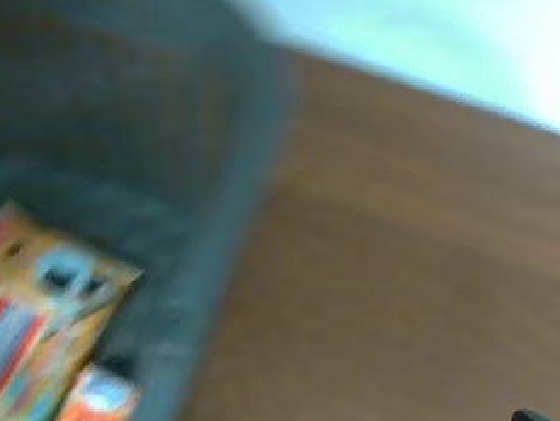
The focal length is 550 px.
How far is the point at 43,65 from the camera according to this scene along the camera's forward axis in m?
0.351

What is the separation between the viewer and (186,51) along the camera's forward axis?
29.2cm

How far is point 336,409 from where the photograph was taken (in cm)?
47.7

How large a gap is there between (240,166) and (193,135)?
0.129 meters

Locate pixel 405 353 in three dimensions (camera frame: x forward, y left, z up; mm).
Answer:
(499, -112, -129)

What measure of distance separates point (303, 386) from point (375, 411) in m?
0.066

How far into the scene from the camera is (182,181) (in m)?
0.435

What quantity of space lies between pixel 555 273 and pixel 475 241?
7.9cm

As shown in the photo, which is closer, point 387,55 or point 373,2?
point 373,2

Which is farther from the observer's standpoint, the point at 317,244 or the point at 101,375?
the point at 317,244

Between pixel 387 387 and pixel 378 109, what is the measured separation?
0.275 metres

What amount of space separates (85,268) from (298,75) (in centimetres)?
29.6

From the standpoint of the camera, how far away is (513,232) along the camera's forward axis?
1.792 feet

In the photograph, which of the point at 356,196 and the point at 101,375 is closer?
the point at 101,375

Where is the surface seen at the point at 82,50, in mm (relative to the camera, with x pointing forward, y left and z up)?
(323, 116, 94)

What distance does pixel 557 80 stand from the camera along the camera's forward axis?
53.5 centimetres

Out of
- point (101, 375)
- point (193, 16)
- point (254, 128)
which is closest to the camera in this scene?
point (254, 128)

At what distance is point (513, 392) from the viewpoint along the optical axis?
1.624ft

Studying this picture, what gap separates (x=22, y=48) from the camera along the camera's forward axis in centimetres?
34.2

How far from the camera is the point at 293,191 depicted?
54.3cm

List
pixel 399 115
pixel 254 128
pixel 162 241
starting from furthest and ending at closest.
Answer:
pixel 399 115, pixel 162 241, pixel 254 128

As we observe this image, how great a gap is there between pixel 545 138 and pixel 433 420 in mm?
304

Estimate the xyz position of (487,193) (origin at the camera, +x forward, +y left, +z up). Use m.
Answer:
(0.558, -0.201, 0.016)
